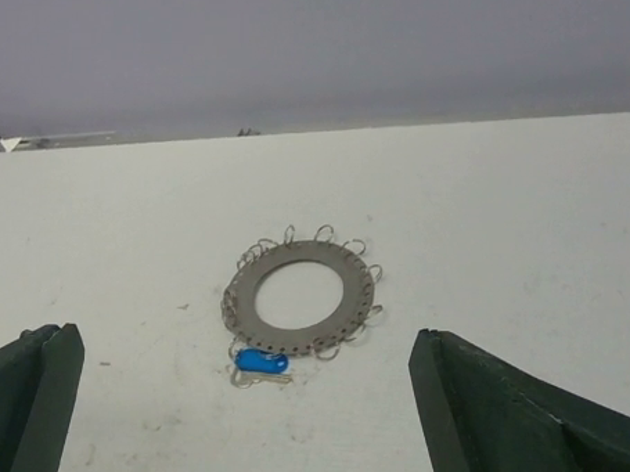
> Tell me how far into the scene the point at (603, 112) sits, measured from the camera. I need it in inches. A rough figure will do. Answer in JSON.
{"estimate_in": 28}
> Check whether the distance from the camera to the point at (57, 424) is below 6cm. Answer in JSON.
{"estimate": false}
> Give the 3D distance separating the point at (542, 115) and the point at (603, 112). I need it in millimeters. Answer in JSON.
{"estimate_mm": 63}
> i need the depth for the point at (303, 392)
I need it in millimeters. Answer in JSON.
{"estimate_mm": 487}
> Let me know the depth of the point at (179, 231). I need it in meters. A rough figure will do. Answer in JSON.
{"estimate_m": 0.67}
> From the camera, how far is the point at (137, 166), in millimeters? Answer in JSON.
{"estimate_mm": 791}
